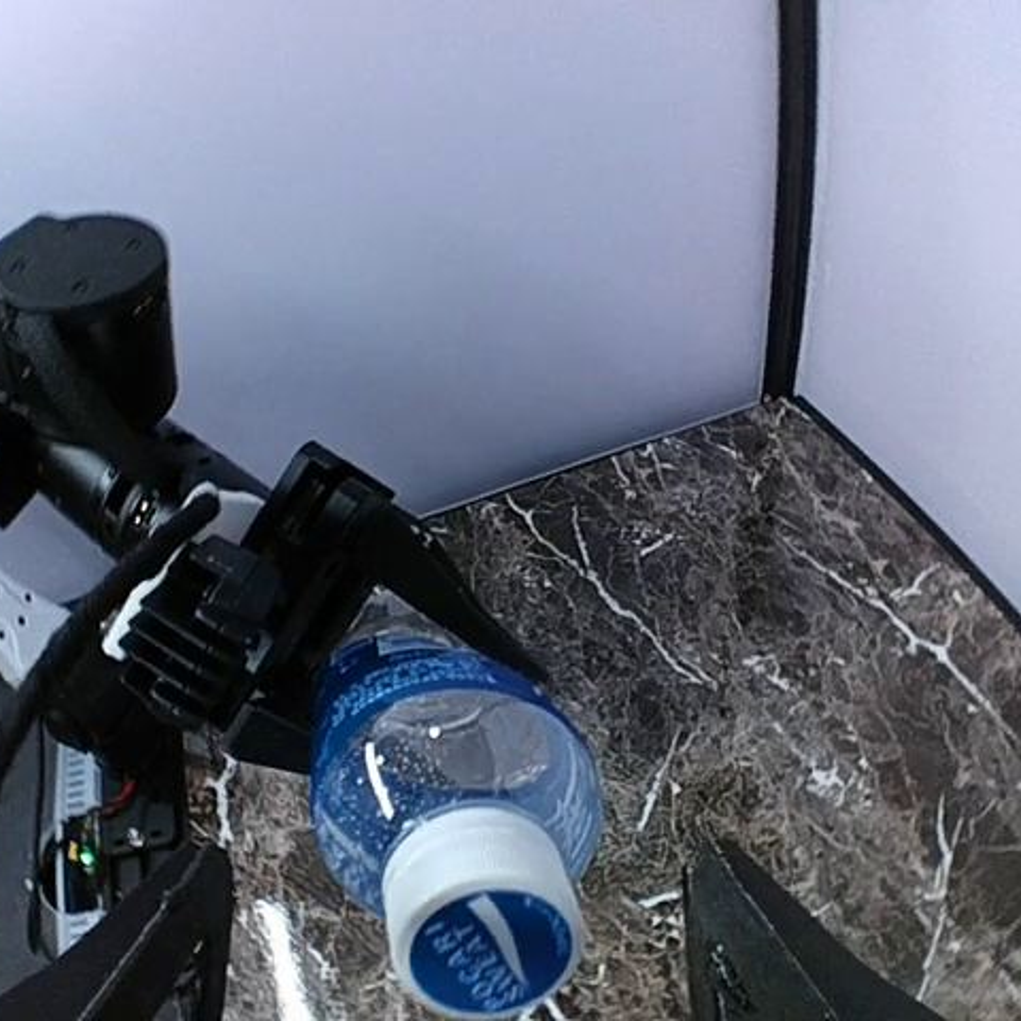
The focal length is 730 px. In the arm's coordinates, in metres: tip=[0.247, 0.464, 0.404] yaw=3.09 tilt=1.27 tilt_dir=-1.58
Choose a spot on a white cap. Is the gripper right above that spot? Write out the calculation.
White cap: at (481, 902)
Going straight down, the gripper lands at: (460, 881)
Error right in the picture ≈ 0.002 m
Error up in the picture ≈ -0.003 m
Picture right, in the arm's axes = (cos(yaw), sin(yaw)) = (cos(3.09), sin(3.09)) = (-0.999, 0.052)
Picture up, in the arm's axes = (-sin(yaw), cos(yaw)) = (-0.052, -0.999)
Move = error right × picture right + error up × picture up = 0.002 × (-0.999, 0.052) + (-0.003) × (-0.052, -0.999) = (-0.002, 0.003) m
Target = tip + move = (0.247, 0.464) + (-0.002, 0.003) = (0.245, 0.467) m
Length of the move = √((-0.002)² + 0.003²) = 0.004 m
Lined up (within 0.02 m)? 0.004 < 0.02, so yes
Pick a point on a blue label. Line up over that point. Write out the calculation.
Blue label: at (494, 951)
Going straight down, the gripper lands at: (460, 881)
Error right in the picture ≈ 0.003 m
Error up in the picture ≈ -0.009 m
Picture right, in the arm's axes = (cos(yaw), sin(yaw)) = (cos(3.09), sin(3.09)) = (-0.999, 0.052)
Picture up, in the arm's axes = (-sin(yaw), cos(yaw)) = (-0.052, -0.999)
Move = error right × picture right + error up × picture up = 0.003 × (-0.999, 0.052) + (-0.009) × (-0.052, -0.999) = (-0.003, 0.009) m
Target = tip + move = (0.247, 0.464) + (-0.003, 0.009) = (0.244, 0.473) m
Length of the move = √((-0.003)² + 0.009²) = 0.009 m
Lined up to begin with (within 0.02 m)? 0.009 < 0.02, so yes
